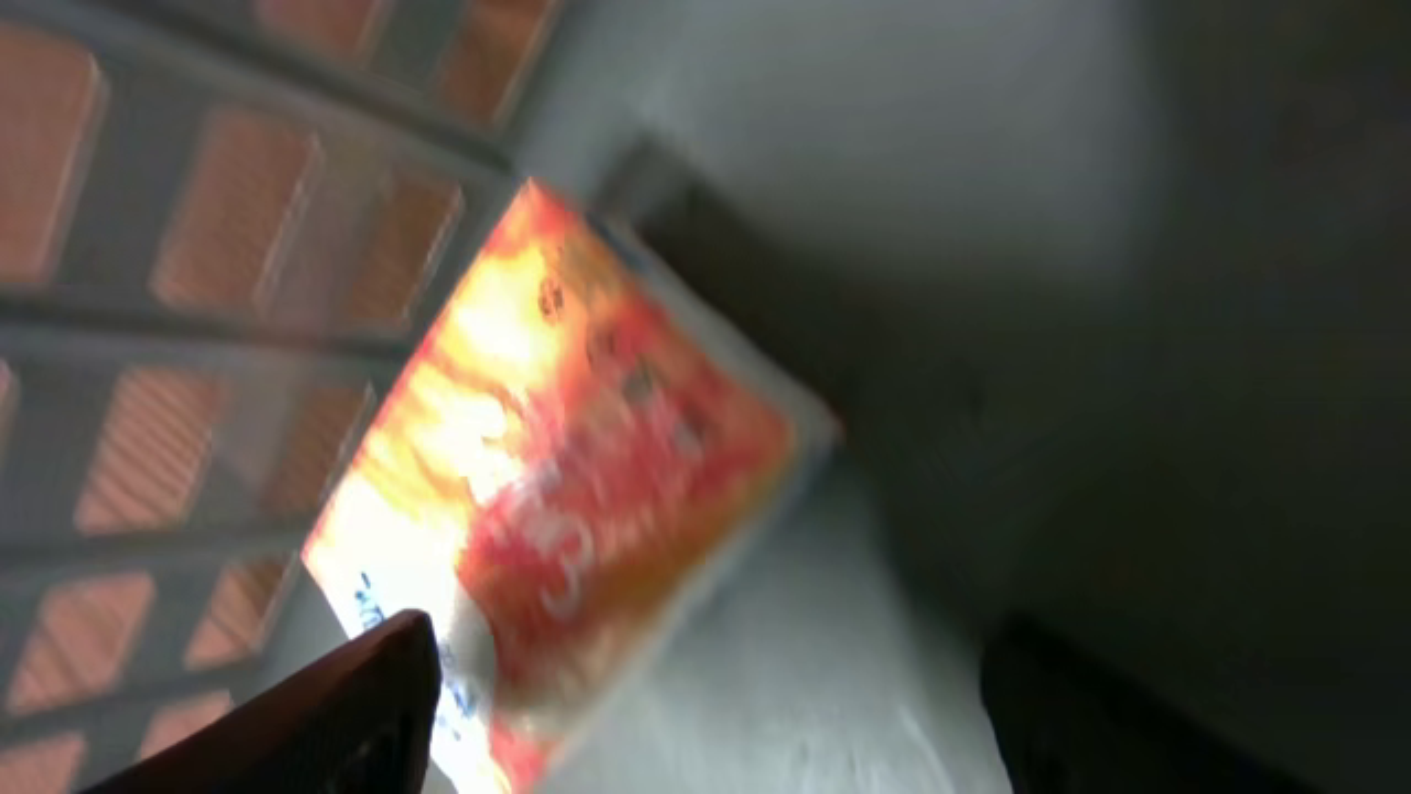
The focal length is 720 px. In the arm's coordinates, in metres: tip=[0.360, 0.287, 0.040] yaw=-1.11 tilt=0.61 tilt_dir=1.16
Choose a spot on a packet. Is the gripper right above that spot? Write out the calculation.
Packet: pixel (596, 444)
Going straight down, the gripper lands at: (751, 617)
Gap right in the picture ≈ -0.010 m
Gap up in the picture ≈ 0.029 m
Picture right, in the arm's axes = (cos(yaw), sin(yaw)) = (cos(-1.11), sin(-1.11)) = (0.445, -0.896)
Picture up, in the arm's axes = (-sin(yaw), cos(yaw)) = (0.896, 0.445)
Move = gap right × picture right + gap up × picture up = -0.010 × (0.445, -0.896) + 0.029 × (0.896, 0.445) = (0.022, 0.022) m
New position = tip + move = (0.360, 0.287) + (0.022, 0.022) = (0.382, 0.309) m
Length of the move = √(0.022² + 0.022²) = 0.031 m
Lined up (within 0.02 m)? 0.031 ≥ 0.02, so no
